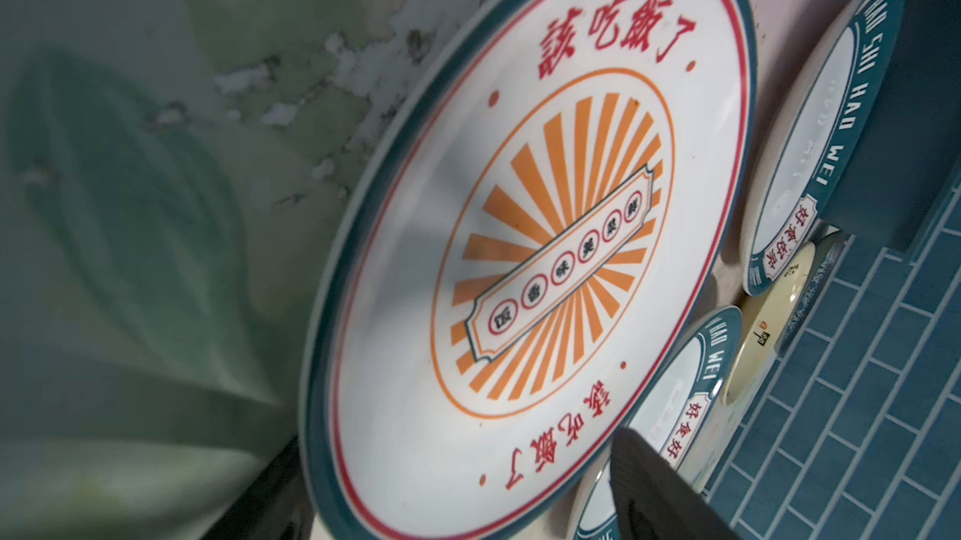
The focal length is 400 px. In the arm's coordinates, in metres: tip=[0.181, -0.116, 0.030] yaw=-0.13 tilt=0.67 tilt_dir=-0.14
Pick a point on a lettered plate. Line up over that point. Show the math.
Lettered plate: at (668, 418)
Where the gripper would land: (422, 403)
Error right in the picture ≈ 0.205 m
Error up in the picture ≈ -0.164 m
Picture right, in the arm's axes = (cos(yaw), sin(yaw)) = (cos(-0.13), sin(-0.13)) = (0.992, -0.130)
Picture up, in the arm's axes = (-sin(yaw), cos(yaw)) = (0.130, 0.992)
Move = error right × picture right + error up × picture up = 0.205 × (0.992, -0.130) + (-0.164) × (0.130, 0.992) = (0.182, -0.189) m
Goal = tip + move = (0.181, -0.116) + (0.182, -0.189) = (0.363, -0.305) m
Length of the move = √(0.182² + (-0.189)²) = 0.262 m
Lined up before moving (within 0.02 m)? 0.262 ≥ 0.02, so no
